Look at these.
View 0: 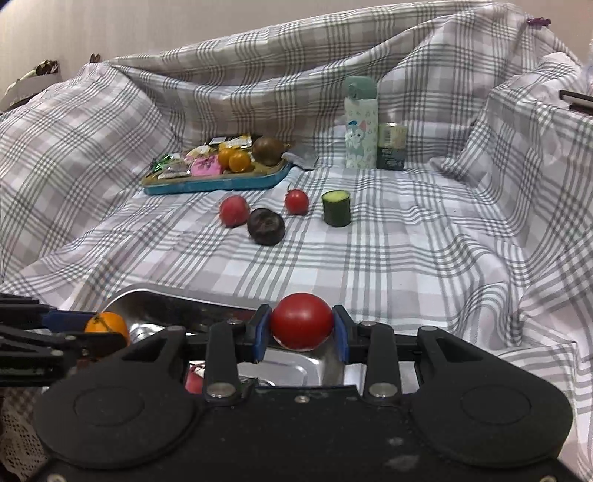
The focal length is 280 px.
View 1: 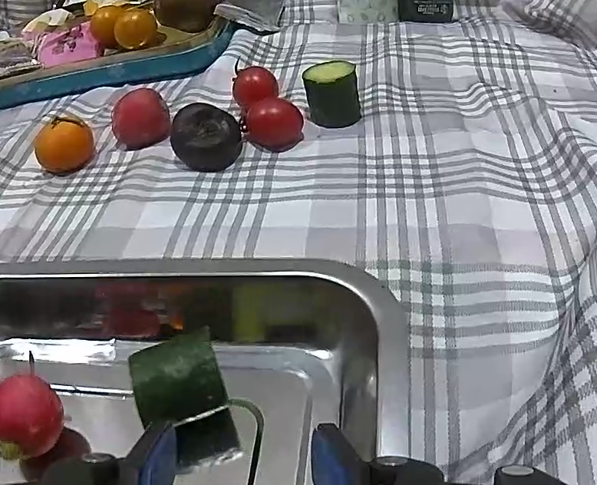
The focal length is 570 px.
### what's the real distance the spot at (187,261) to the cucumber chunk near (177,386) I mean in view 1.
Best guess: 80 millimeters.

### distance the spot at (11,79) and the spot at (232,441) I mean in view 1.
Around 431 millimeters.

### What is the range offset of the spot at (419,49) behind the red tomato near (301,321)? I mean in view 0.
It's 274 millimeters farther away.

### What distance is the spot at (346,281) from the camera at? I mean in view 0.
About 264 millimeters.

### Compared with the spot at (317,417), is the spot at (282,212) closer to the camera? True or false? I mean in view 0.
false

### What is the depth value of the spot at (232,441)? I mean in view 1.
Its depth is about 231 millimeters.

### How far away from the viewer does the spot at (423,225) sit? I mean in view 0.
Estimated at 332 millimeters.

